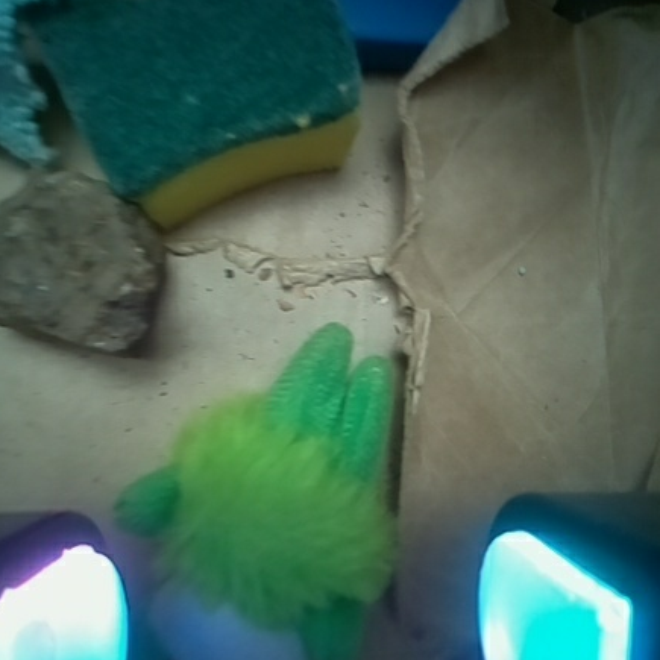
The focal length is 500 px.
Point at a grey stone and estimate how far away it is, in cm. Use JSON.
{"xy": [67, 257], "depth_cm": 9.0}
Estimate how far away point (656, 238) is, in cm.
12.0
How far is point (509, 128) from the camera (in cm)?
12.1
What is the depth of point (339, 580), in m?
0.09
